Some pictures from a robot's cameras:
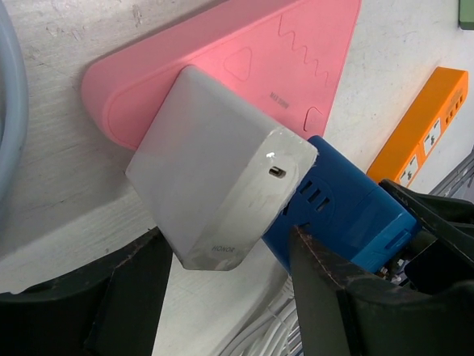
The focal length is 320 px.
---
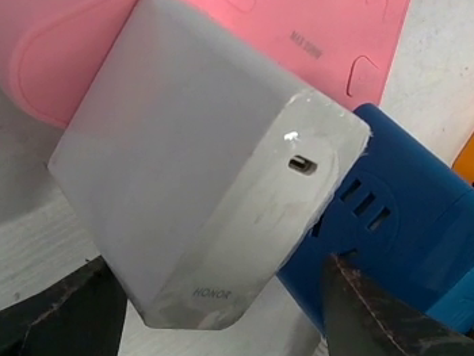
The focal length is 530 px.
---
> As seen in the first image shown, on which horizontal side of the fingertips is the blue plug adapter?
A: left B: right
B
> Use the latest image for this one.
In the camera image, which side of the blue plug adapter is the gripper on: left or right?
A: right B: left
B
